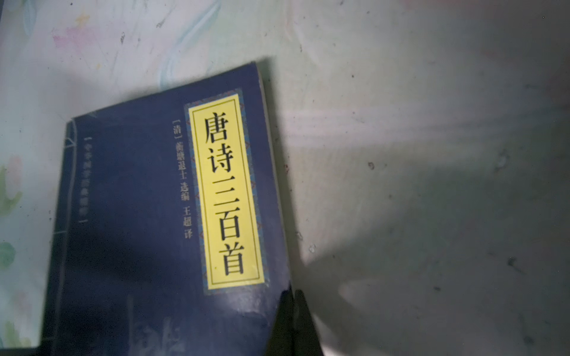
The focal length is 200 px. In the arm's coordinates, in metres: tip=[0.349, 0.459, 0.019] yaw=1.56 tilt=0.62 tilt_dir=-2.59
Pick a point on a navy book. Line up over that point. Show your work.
Navy book: at (169, 279)
Spot straight below the gripper: (294, 289)
Gap right in the picture ~ -0.064 m
Gap up in the picture ~ 0.003 m
Picture right, in the arm's axes = (cos(yaw), sin(yaw)) = (cos(1.56), sin(1.56)) = (0.011, 1.000)
Picture up, in the arm's axes = (-sin(yaw), cos(yaw)) = (-1.000, 0.011)
Move = gap right * picture right + gap up * picture up = -0.064 * (0.011, 1.000) + 0.003 * (-1.000, 0.011) = (-0.004, -0.064) m
New position = tip + move = (0.349, 0.459) + (-0.004, -0.064) = (0.345, 0.395) m
Distance to move = sqrt((-0.004)**2 + (-0.064)**2) = 0.064 m
Already lined up (within 0.02 m)? 0.064 >= 0.02, so no
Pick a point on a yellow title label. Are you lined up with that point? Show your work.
Yellow title label: at (234, 267)
Spot straight below the gripper: (294, 289)
Gap right in the picture ~ -0.026 m
Gap up in the picture ~ 0.012 m
Picture right, in the arm's axes = (cos(yaw), sin(yaw)) = (cos(1.56), sin(1.56)) = (0.011, 1.000)
Picture up, in the arm's axes = (-sin(yaw), cos(yaw)) = (-1.000, 0.011)
Move = gap right * picture right + gap up * picture up = -0.026 * (0.011, 1.000) + 0.012 * (-1.000, 0.011) = (-0.012, -0.026) m
New position = tip + move = (0.349, 0.459) + (-0.012, -0.026) = (0.337, 0.433) m
Distance to move = sqrt((-0.012)**2 + (-0.026)**2) = 0.029 m
Lined up (within 0.02 m)? 0.029 >= 0.02, so no
